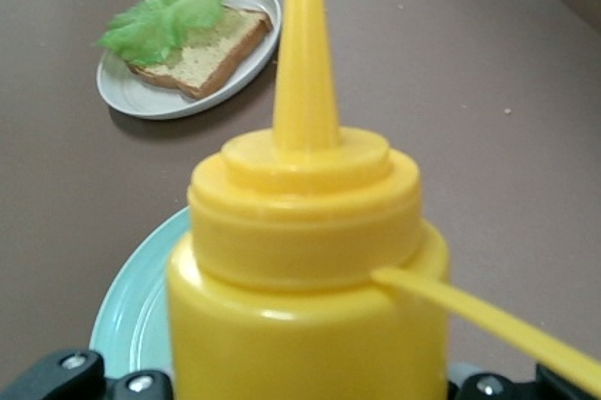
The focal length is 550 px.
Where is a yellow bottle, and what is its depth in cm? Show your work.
Position in the image: (311, 365)
Edges: (191, 217), (422, 217)
Size in pixels = 422 - 191 = 231 px
Real size ≈ 3.8 cm
Depth = focal length × real size / size in pixels = 550 × 3.8 / 231 = 9.0 cm
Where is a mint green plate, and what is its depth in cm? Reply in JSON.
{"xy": [129, 337], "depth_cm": 37.2}
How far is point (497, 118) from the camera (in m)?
0.437
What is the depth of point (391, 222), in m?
0.088
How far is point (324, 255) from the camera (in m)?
0.084
